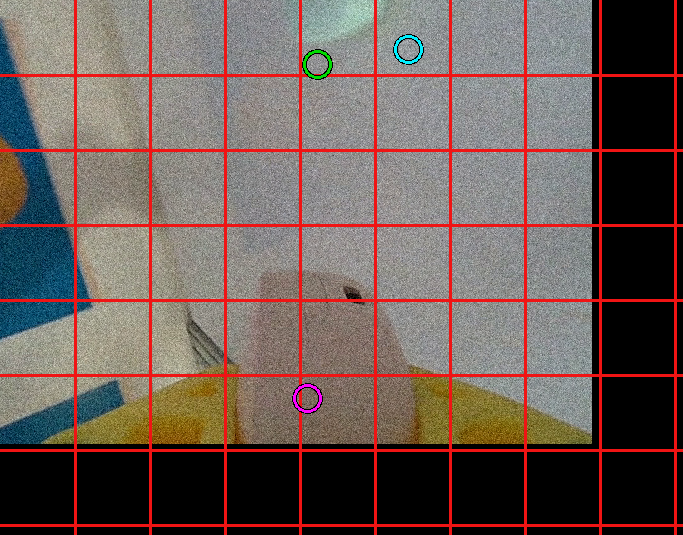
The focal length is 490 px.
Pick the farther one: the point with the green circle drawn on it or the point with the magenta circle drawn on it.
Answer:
The point with the green circle drawn on it.
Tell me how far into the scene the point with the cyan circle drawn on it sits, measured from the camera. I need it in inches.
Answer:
7.8 in.
